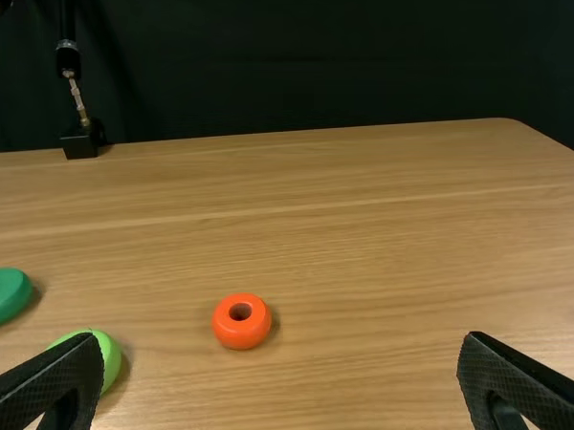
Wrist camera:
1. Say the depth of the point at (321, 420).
approximately 22.3 centimetres
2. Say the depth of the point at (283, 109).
approximately 67.3 centimetres
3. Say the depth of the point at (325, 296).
approximately 30.9 centimetres
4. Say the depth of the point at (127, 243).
approximately 37.4 centimetres
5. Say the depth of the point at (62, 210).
approximately 42.7 centimetres
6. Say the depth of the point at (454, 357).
approximately 26.0 centimetres
